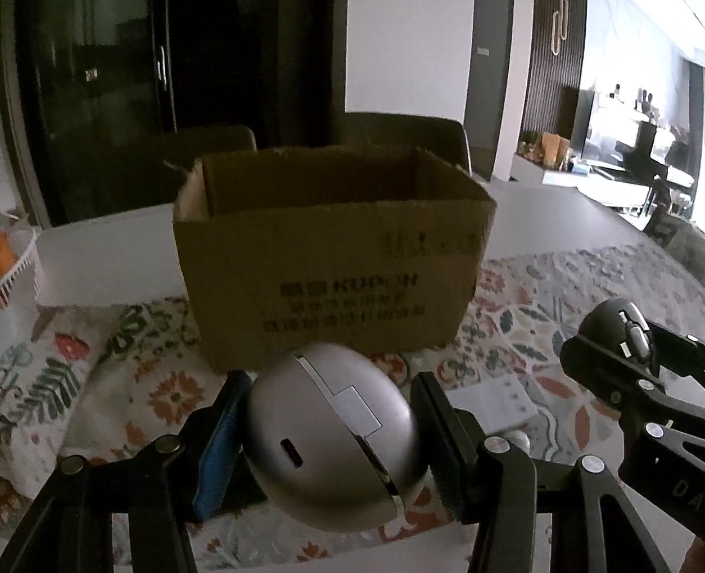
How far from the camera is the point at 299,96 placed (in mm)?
1413

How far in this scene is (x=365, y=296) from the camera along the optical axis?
0.257 m

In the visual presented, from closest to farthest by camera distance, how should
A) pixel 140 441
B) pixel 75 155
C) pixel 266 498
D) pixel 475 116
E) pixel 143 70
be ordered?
pixel 266 498 < pixel 140 441 < pixel 143 70 < pixel 75 155 < pixel 475 116

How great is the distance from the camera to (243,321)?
0.245m

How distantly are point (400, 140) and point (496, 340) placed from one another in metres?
0.638

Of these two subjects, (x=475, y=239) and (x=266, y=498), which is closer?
(x=266, y=498)

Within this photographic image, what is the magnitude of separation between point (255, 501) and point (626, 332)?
0.242 meters

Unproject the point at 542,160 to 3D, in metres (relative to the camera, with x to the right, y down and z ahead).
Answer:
(1.526, -1.001, 2.335)

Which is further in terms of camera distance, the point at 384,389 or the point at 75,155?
the point at 75,155

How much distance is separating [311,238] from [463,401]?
0.563 ft

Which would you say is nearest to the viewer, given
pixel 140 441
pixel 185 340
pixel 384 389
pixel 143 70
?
pixel 384 389

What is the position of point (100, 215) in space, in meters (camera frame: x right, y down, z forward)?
(-0.522, -0.151, 0.570)

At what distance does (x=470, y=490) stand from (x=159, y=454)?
7.3 centimetres

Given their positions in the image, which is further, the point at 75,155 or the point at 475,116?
the point at 475,116

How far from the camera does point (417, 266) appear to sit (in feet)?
0.823

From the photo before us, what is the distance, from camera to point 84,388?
0.245 meters

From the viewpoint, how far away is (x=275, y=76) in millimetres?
1314

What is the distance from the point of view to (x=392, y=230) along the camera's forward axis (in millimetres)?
226

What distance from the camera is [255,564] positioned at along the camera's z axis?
0.160 m

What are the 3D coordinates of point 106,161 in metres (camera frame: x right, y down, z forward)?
(-0.507, -0.266, 0.552)

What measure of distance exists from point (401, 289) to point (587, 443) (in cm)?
22.4

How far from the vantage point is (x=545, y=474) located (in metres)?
0.066

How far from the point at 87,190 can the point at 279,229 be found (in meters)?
1.658
